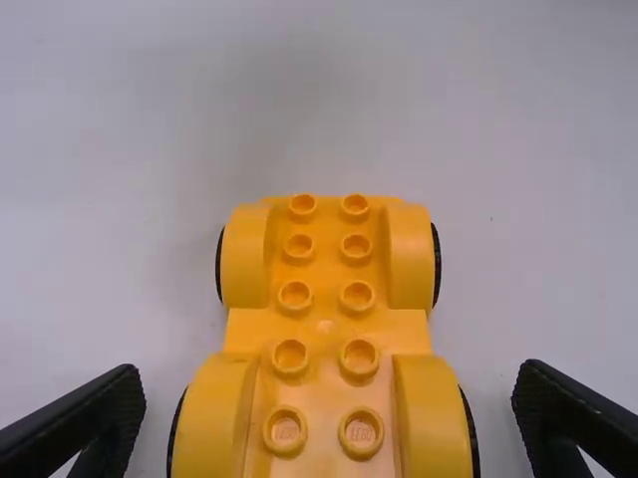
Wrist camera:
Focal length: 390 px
### camera to pixel (254, 53) distance pls
The range from the camera to pixel (254, 53) is 9.2 in.

### what depth is pixel (391, 82) at
In this image, the depth of pixel (391, 82) is roughly 8.2 in.

### How far into the scene is pixel (242, 148), counting from the camera?
Looking through the camera, pixel (242, 148) is about 6.9 in away.

